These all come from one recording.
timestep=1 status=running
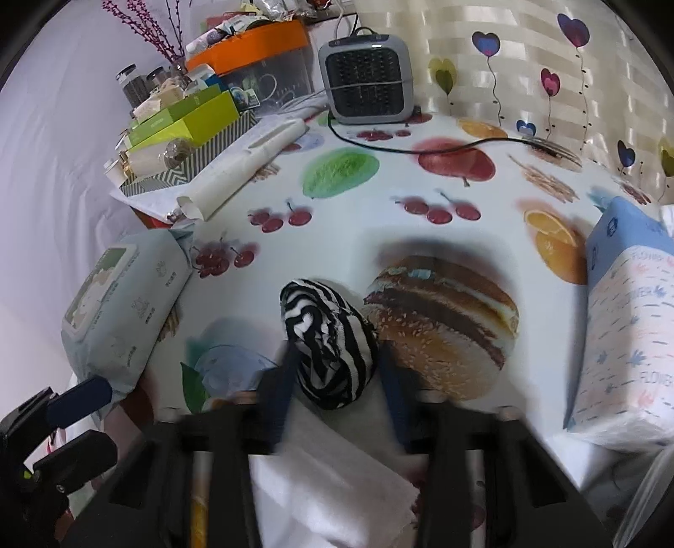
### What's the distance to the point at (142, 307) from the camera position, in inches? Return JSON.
{"result_in": 6.1}

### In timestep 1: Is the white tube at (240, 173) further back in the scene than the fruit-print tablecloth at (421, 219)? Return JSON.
{"result": true}

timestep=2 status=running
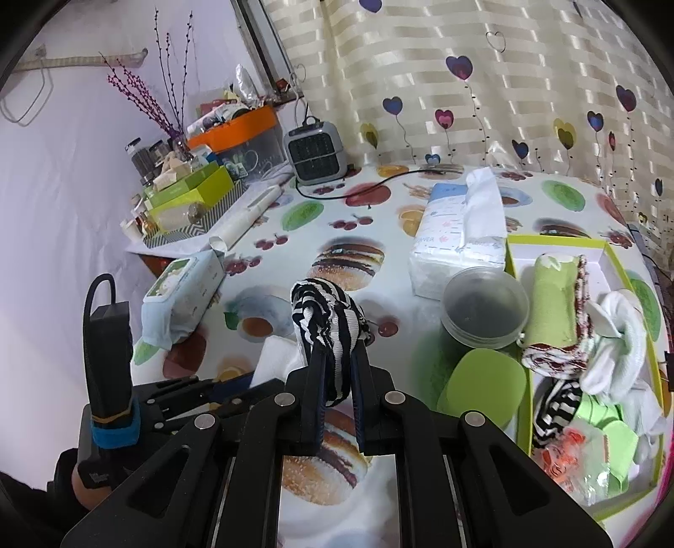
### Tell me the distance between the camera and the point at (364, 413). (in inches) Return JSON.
{"result_in": 2.9}

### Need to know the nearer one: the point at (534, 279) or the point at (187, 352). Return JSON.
{"result": "point at (534, 279)"}

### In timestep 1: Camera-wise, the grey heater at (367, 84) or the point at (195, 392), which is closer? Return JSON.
{"result": "point at (195, 392)"}

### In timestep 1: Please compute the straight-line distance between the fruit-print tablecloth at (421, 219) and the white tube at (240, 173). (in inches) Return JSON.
{"result_in": 8.2}

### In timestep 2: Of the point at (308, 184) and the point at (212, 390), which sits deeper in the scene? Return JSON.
{"result": "point at (308, 184)"}

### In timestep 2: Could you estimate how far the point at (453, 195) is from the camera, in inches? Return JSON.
{"result_in": 9.6}

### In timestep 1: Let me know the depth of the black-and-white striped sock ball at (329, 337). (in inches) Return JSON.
{"result_in": 4.5}

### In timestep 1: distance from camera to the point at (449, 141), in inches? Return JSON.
{"result_in": 9.9}

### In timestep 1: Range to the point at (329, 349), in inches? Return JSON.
{"result_in": 4.5}

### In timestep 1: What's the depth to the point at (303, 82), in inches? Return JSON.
{"result_in": 19.5}

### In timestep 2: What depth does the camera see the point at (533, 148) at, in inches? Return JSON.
{"result_in": 16.2}

